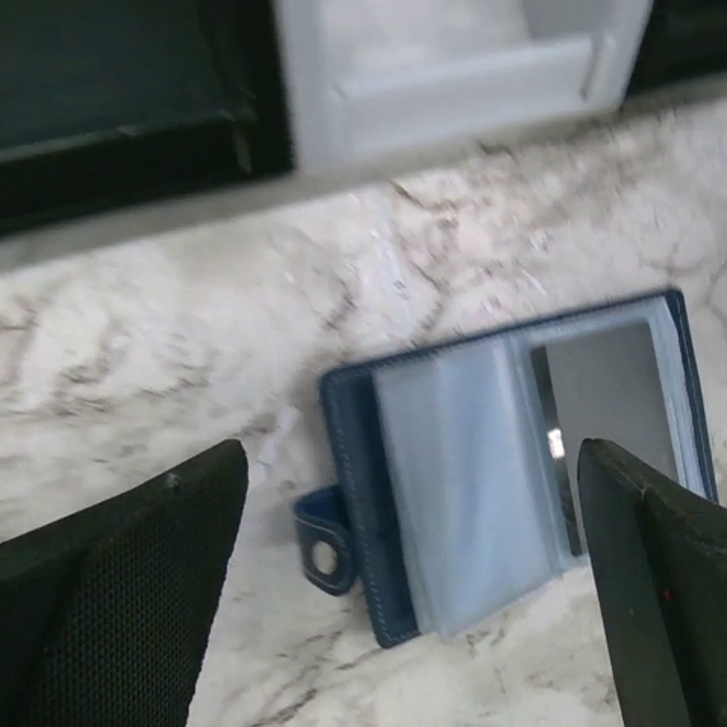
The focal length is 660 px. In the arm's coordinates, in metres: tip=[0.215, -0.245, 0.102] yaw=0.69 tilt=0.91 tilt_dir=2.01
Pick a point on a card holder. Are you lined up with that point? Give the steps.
Card holder: at (439, 518)
Where the gripper would land if it went straight down: (352, 426)
Error right in the picture ≈ 0.029 m
Error up in the picture ≈ -0.031 m
Picture right, in the arm's axes = (cos(yaw), sin(yaw)) = (cos(0.69), sin(0.69)) = (0.771, 0.637)
Picture up, in the arm's axes = (-sin(yaw), cos(yaw)) = (-0.637, 0.771)
Move = error right · picture right + error up · picture up = 0.029 · (0.771, 0.637) + (-0.031) · (-0.637, 0.771) = (0.042, -0.005) m
Goal = tip + move = (0.215, -0.245) + (0.042, -0.005) = (0.257, -0.250) m
Distance to move = √(0.042² + (-0.005)²) = 0.042 m
Lined up (within 0.02 m)? 0.042 ≥ 0.02, so no
